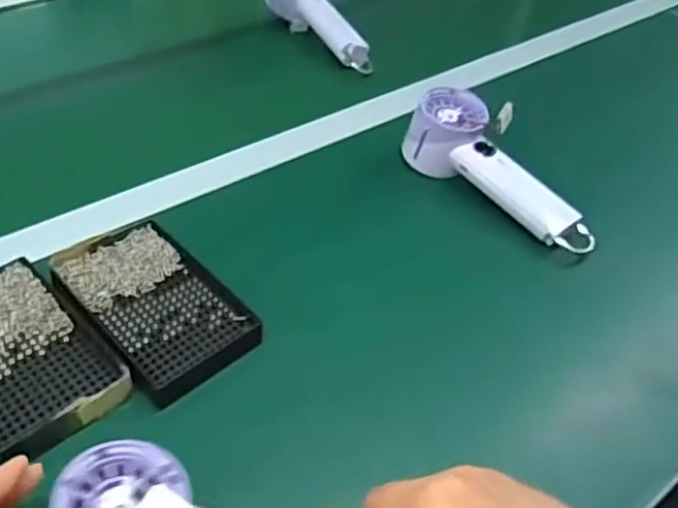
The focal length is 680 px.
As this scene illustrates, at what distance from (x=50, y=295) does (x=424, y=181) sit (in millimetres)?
351

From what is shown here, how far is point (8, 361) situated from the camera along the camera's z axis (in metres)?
0.42

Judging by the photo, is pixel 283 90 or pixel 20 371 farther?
pixel 283 90

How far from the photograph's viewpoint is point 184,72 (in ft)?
2.69

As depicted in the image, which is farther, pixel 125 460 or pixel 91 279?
pixel 91 279

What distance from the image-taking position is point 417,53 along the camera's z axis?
191.2cm

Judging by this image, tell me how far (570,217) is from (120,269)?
370 mm

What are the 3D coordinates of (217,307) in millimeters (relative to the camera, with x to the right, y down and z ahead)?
(-88, 39, 483)

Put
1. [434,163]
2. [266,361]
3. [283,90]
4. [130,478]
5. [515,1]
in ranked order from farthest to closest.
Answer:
[515,1], [283,90], [434,163], [266,361], [130,478]

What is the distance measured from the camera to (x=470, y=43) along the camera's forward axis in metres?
1.83

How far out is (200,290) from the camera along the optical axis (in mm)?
491

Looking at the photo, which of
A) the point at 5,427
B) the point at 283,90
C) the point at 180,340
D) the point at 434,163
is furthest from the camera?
the point at 283,90

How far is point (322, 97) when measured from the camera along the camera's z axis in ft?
2.69

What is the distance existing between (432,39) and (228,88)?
1196mm

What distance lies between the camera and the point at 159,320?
18.38 inches

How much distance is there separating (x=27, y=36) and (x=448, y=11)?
1206mm

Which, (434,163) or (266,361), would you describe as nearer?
(266,361)

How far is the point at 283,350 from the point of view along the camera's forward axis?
0.56 m

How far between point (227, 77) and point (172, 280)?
403 mm

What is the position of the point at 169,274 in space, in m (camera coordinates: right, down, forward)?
(-0.127, 0.015, 0.495)

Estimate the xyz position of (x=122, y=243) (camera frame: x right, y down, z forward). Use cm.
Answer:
(-16.6, -0.8, 50.5)

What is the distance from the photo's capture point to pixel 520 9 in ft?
5.63

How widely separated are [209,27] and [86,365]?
0.96 m
